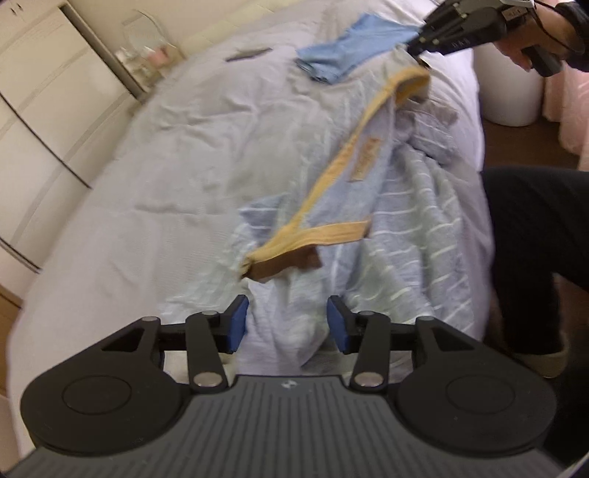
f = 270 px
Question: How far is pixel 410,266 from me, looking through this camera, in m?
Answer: 0.176 meters

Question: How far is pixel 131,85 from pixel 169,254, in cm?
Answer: 222.0 centimeters

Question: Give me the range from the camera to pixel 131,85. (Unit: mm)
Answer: 1766 millimeters

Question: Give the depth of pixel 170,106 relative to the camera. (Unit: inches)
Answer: 31.4 inches

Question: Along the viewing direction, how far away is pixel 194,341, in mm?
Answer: 77 millimeters

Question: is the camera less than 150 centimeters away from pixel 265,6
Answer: yes

